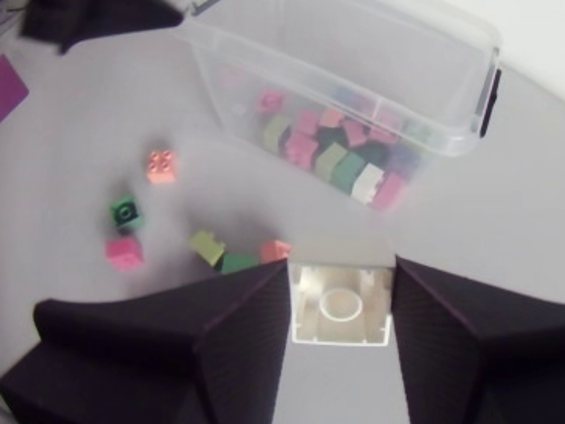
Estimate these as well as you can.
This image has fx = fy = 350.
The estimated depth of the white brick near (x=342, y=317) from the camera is 100 mm.
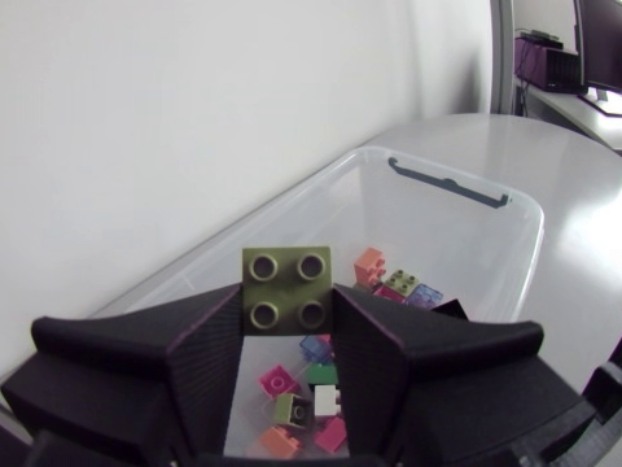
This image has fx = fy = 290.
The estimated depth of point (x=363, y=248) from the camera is 331 mm.
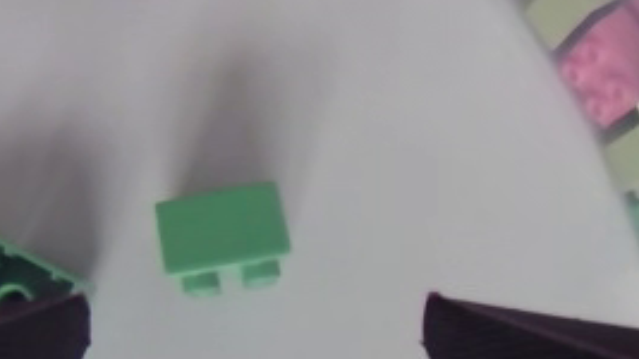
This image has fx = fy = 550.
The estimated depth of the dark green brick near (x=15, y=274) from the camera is 131 mm.
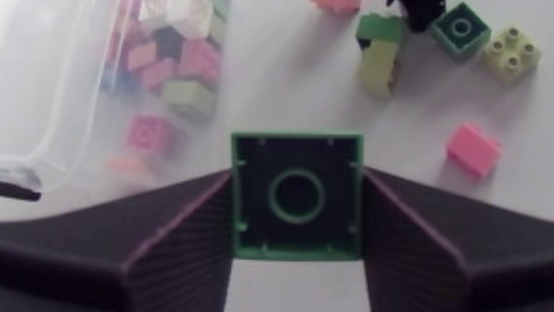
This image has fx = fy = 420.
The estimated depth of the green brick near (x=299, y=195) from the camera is 101 mm.
